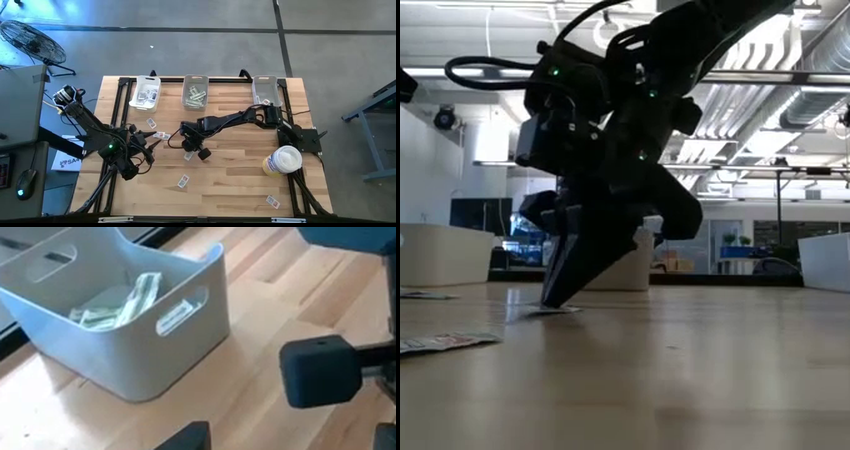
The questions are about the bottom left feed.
Question: How far is it from the spot at pixel x=133, y=415 over to the spot at pixel x=284, y=449 (centimeters)? Leave out the unit.
Answer: 12.9

Question: How far is it from the spot at pixel x=272, y=431 over to the spot at pixel x=75, y=427 (centimeters)? Leave out the unit.
Answer: 16.2

Question: How far is it from the spot at pixel x=343, y=290 over to the spot at pixel x=292, y=417 (centimeters)? Leave out the unit.
Answer: 17.2

Question: What's the distance to the spot at pixel x=75, y=427 from the camera position (centimeters)? Leave out the unit.
Answer: 39.1

Question: Compute the depth of the spot at pixel x=292, y=417 in camera coordinates. I need it in centimeters. Leave out the unit.
Answer: 34.2

Question: Camera distance of the spot at pixel x=272, y=431 (centimeters)? Leave out the unit.
Answer: 33.7

Question: depth check: the spot at pixel x=133, y=415 vs the spot at pixel x=284, y=449, which is farther
Answer: spot at pixel x=133, y=415

